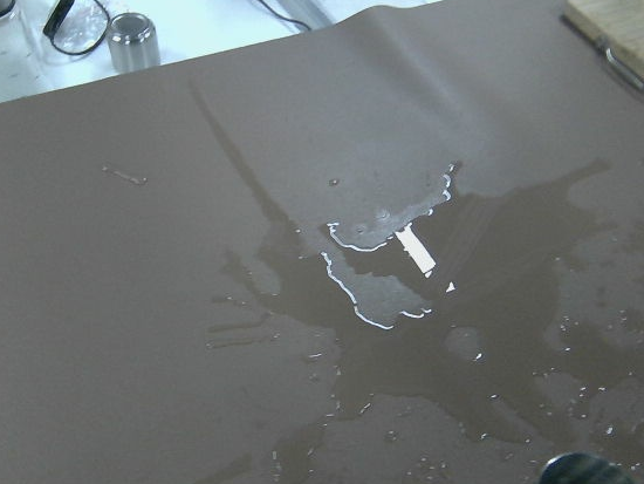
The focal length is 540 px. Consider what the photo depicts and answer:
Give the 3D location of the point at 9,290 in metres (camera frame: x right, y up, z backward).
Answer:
(-0.212, -0.033, -0.365)

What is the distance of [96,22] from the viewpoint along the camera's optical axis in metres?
0.694

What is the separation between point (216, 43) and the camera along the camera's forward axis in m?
0.706

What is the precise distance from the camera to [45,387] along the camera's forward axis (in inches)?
13.01

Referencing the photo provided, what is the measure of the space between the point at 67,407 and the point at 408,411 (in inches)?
8.27

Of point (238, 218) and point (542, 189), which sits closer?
point (238, 218)

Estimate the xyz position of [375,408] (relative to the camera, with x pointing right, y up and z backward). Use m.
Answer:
(0.034, -0.105, -0.345)

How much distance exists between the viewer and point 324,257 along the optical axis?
40.8cm

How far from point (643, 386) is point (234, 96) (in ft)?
1.304

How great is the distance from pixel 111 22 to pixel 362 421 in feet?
1.751

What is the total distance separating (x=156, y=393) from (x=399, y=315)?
0.171 metres

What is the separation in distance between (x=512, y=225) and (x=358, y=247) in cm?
13.0

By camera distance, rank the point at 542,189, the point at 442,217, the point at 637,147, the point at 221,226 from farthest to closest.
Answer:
1. the point at 637,147
2. the point at 542,189
3. the point at 442,217
4. the point at 221,226

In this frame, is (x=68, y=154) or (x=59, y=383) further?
(x=68, y=154)

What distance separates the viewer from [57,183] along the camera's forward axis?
1.383ft

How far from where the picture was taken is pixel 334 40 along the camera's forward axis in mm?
559

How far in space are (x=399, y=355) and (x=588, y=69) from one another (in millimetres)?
401

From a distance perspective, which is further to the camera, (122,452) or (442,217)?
(442,217)

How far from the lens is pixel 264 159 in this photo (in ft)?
1.501

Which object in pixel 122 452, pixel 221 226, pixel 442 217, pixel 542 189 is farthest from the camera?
pixel 542 189

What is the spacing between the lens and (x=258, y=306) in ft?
1.239

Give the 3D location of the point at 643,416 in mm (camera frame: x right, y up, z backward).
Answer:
(212, -115, -361)

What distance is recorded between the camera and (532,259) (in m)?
0.426
